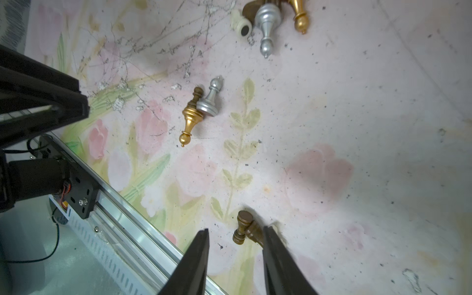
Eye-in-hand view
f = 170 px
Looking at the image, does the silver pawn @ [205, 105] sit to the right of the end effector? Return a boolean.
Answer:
false
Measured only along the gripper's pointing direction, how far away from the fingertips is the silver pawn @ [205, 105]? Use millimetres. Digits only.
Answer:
115
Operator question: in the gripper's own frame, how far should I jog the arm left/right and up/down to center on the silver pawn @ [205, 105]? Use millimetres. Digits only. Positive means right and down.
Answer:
[-32, -43]
